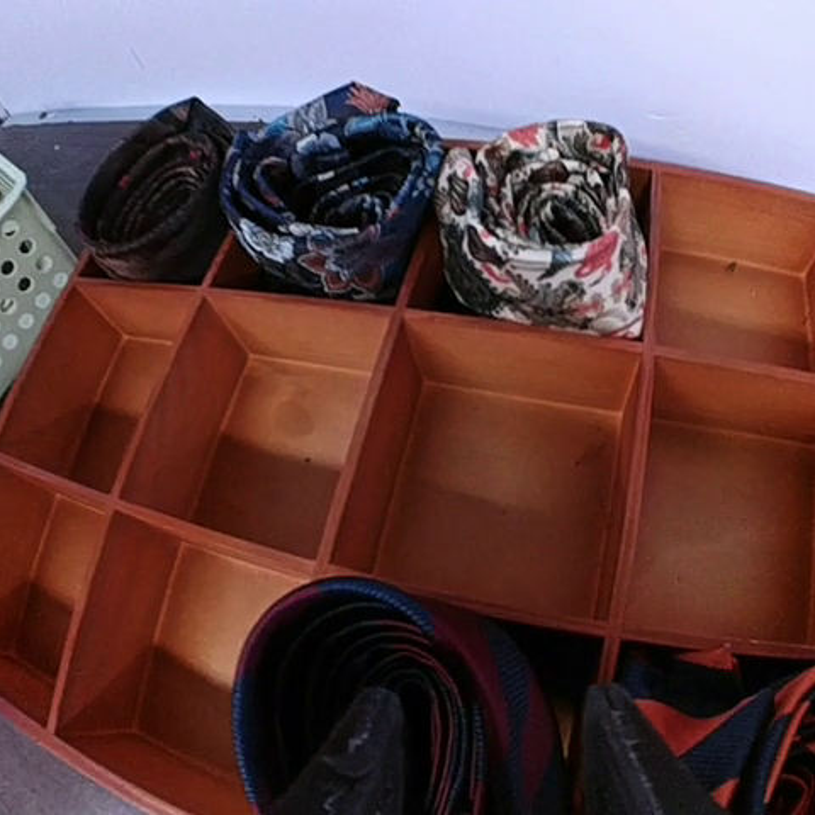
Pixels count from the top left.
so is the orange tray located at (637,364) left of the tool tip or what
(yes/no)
No.
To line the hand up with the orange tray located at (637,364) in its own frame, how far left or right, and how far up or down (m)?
right: 0.048; up: 0.027
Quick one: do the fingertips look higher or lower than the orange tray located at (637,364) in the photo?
Lower.
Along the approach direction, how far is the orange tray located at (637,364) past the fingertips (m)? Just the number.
0.109
